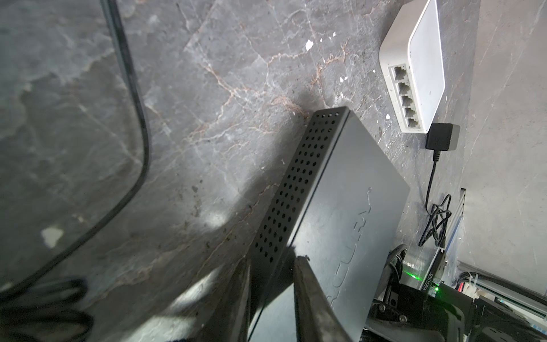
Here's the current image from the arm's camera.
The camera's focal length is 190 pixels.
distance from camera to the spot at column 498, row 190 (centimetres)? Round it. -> 49 centimetres
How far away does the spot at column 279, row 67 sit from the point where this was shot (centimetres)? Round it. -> 10 centimetres
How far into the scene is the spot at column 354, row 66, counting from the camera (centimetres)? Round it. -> 15 centimetres
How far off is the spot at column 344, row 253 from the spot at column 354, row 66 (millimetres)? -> 124 millimetres
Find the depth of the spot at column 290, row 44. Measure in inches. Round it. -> 4 inches
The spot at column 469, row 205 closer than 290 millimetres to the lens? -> no
